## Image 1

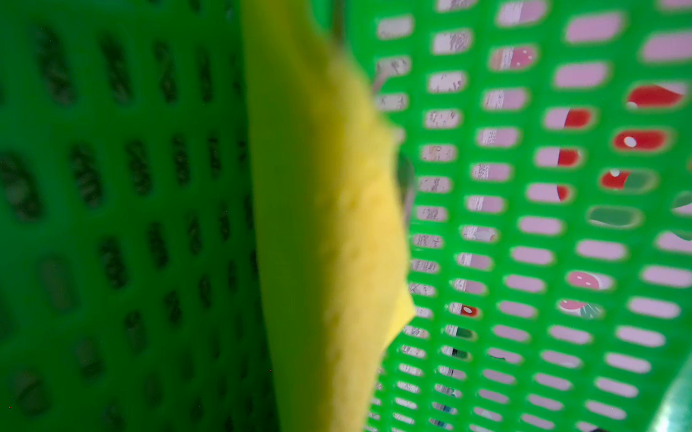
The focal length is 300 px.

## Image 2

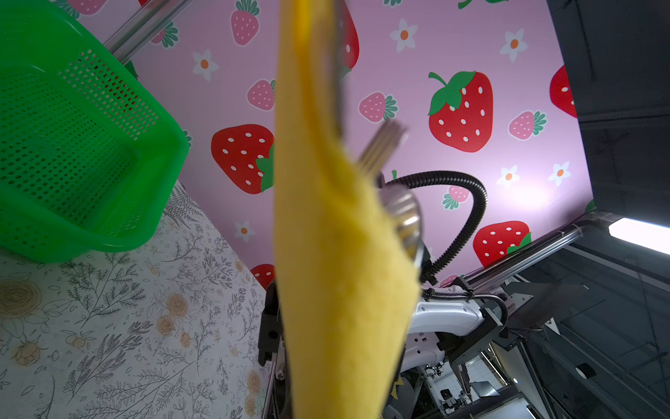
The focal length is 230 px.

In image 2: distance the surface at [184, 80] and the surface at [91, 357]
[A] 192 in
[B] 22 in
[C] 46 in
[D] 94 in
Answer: B
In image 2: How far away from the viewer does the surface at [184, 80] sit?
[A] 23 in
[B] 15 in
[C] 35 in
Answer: A
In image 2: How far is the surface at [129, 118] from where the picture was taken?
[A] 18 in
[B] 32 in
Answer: A
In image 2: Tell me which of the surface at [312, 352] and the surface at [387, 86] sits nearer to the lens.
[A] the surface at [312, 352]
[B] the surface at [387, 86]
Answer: A
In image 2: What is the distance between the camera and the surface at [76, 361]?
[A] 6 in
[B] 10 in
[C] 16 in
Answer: B
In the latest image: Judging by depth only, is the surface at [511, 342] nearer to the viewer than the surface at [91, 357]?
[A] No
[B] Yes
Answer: A
